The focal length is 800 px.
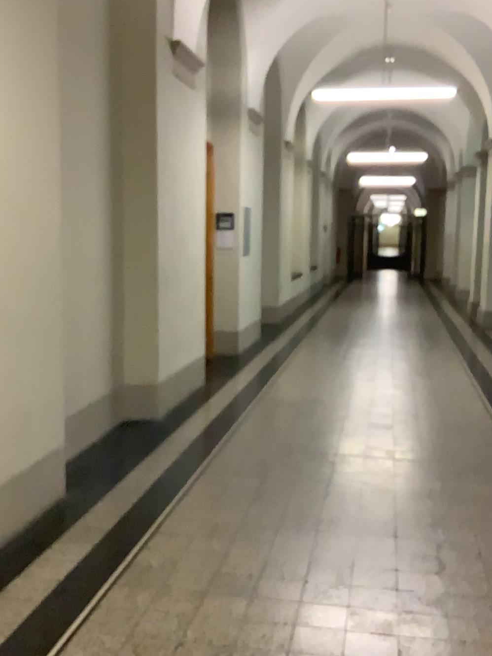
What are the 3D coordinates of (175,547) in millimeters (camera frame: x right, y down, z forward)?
(-337, 1052, 3826)

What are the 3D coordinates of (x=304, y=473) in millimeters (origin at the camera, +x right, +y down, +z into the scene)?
(366, 906, 4953)

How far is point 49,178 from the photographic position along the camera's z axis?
14.1ft

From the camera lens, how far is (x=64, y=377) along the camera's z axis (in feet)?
15.2

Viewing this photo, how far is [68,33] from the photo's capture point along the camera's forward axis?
4.55m

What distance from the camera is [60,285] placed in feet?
14.7

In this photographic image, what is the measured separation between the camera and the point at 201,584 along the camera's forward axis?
3.43m

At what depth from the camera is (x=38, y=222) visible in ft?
13.7

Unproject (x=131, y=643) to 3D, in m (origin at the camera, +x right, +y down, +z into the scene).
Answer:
(-0.43, 1.17, 2.96)

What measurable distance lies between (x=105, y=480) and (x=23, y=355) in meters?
0.98

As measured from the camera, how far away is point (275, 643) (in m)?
2.96

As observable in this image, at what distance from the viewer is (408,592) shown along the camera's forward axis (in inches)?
133

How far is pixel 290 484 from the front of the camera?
4756mm
